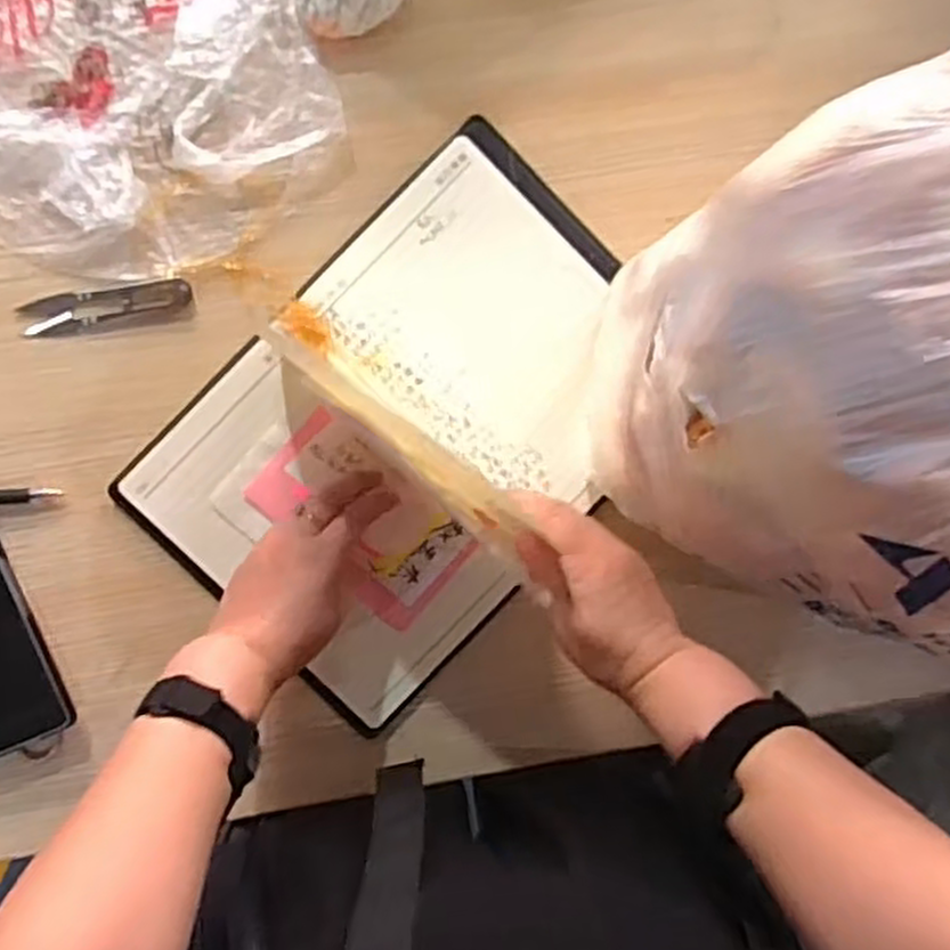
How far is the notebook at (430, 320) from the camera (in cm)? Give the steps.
Edges: (573, 212), (204, 589)
Real span ≈ 36.3 cm
Apparent span = √((573 − 204)² + (589 − 212)²) = 528 px
Focal length ≈ 910 px
Distance from the camera = focal length × real span ÷ apparent span = 910 × 36.3 ÷ 528 = 62.6 cm
